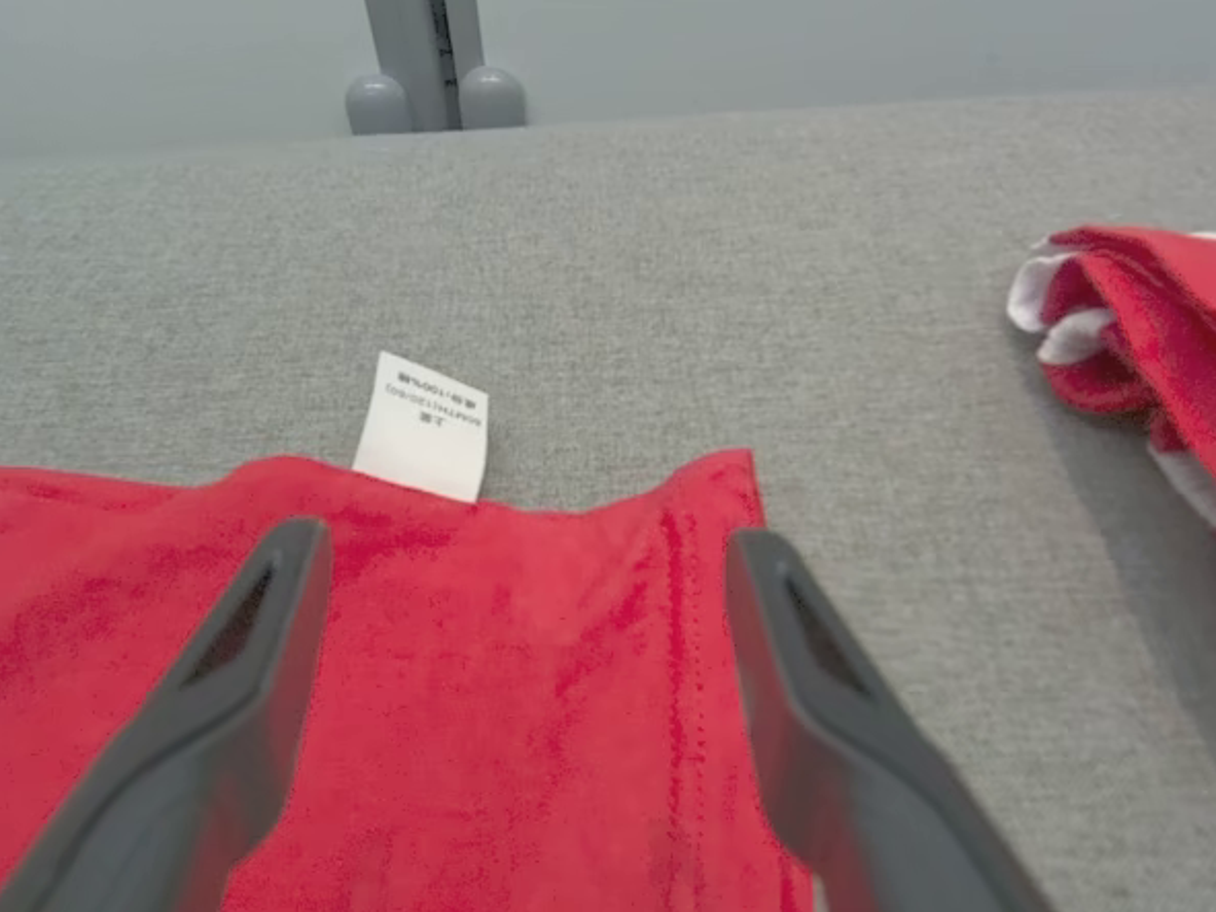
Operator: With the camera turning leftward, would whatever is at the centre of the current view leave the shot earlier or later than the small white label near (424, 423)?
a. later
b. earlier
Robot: b.
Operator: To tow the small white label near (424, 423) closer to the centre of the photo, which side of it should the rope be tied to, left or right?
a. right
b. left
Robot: a.
